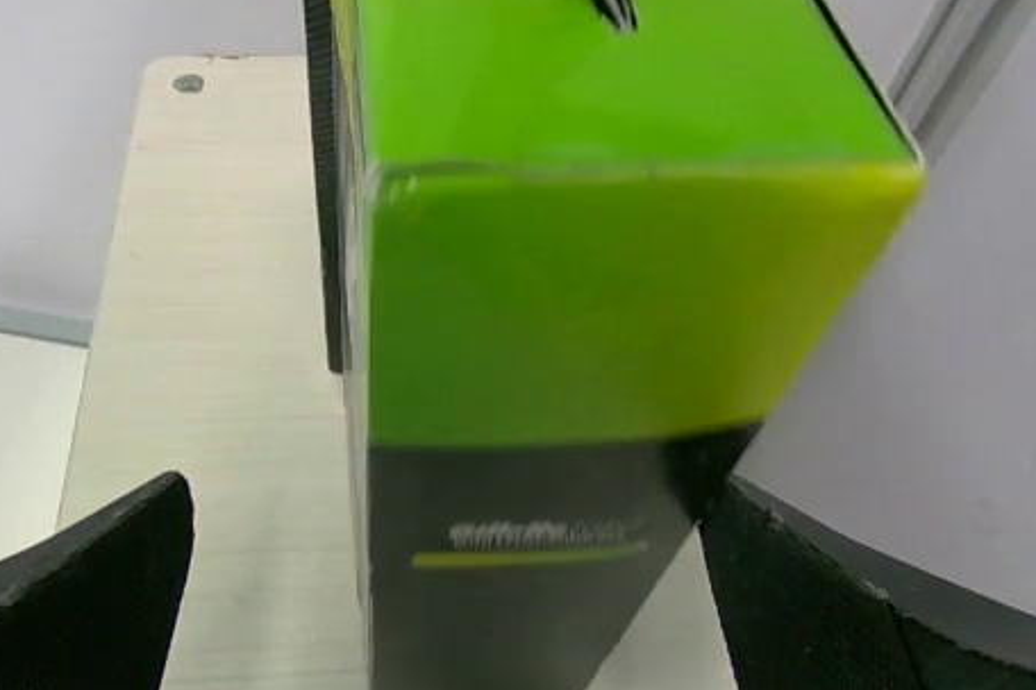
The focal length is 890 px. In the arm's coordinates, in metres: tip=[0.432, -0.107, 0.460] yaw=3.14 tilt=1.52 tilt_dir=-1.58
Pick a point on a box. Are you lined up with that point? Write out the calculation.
Box: pixel (625, 164)
Where the gripper would land, going straight down: (441, 495)
Error right in the picture ≈ 0.009 m
Error up in the picture ≈ -0.012 m, after correcting for the viewing angle (in raw pixels, the point is above the landing spot)
Picture right, in the arm's axes = (cos(yaw), sin(yaw)) = (cos(3.14), sin(3.14)) = (-1.000, 0.002)
Picture up, in the arm's axes = (-sin(yaw), cos(yaw)) = (-0.002, -1.000)
Move = error right * picture right + error up * picture up = 0.009 * (-1.000, 0.002) + (-0.012) * (-0.002, -1.000) = (-0.009, 0.012) m
Goal = tip + move = (0.432, -0.107) + (-0.009, 0.012) = (0.423, -0.095) m
Length of the move = sqrt((-0.009)^2 + 0.012^2) = 0.015 m
Lined up (within 0.02 m)? 0.015 < 0.02, so yes
